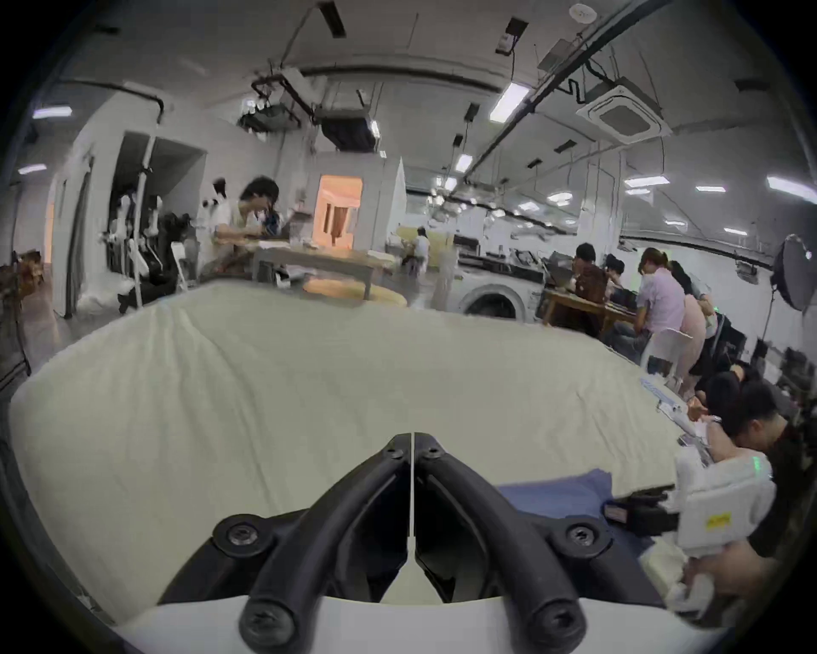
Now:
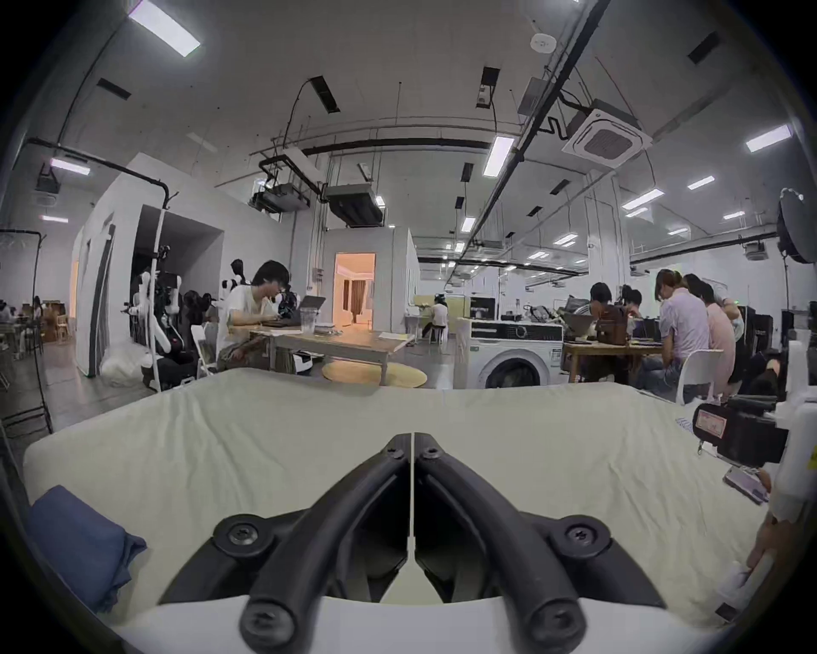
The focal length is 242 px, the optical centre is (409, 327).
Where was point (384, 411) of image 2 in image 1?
[371, 320]
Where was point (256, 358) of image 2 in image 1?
[238, 272]
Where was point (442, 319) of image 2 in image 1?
[423, 251]
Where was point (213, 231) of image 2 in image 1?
[196, 152]
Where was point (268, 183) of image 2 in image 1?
[259, 103]
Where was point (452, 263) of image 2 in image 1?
[440, 199]
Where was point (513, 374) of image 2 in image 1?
[490, 307]
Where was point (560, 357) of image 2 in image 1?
[538, 300]
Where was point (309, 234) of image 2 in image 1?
[296, 156]
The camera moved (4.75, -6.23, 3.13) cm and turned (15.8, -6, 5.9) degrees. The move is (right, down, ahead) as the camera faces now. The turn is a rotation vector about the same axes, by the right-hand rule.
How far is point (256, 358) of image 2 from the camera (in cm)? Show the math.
Same point in image 1: (238, 272)
Lens distortion: too large to triangulate
Estimated depth ≈ 142.0 cm
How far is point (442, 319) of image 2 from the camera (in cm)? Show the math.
Same point in image 1: (423, 251)
Lens distortion: small
Without the rotation = (423, 251) rotated by (-15.8, 6, -5.9) degrees = (443, 317)
Shift in y = 317 − 319 = -2 px, too small to triangulate
Estimated depth ≈ 605.9 cm
